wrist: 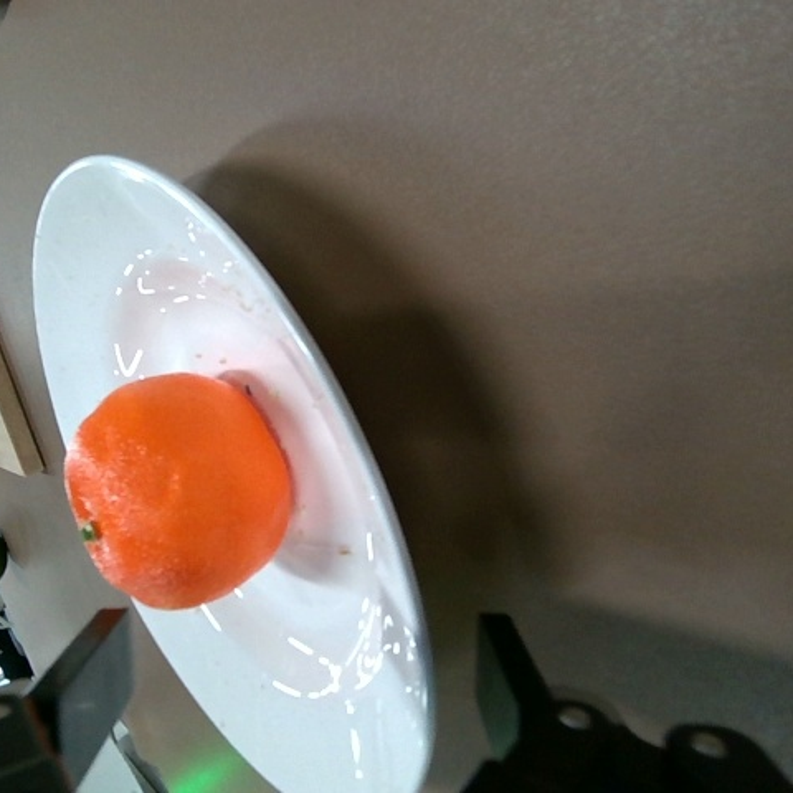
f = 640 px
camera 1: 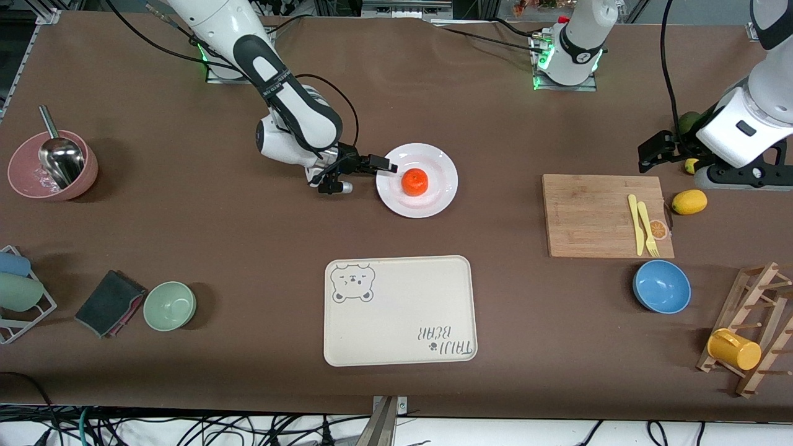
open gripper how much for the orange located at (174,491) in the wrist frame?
6 cm
